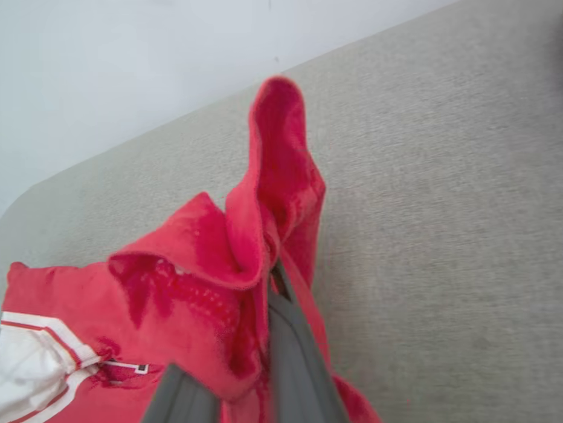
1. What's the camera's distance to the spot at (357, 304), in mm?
163 mm
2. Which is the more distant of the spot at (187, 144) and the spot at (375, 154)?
the spot at (187, 144)
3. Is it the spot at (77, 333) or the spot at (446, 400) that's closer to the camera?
the spot at (446, 400)
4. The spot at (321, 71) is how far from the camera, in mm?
316 mm
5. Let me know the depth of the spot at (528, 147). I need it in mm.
178 mm
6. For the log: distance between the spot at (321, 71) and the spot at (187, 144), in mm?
168 mm
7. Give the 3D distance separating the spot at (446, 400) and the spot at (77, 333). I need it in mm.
251 mm
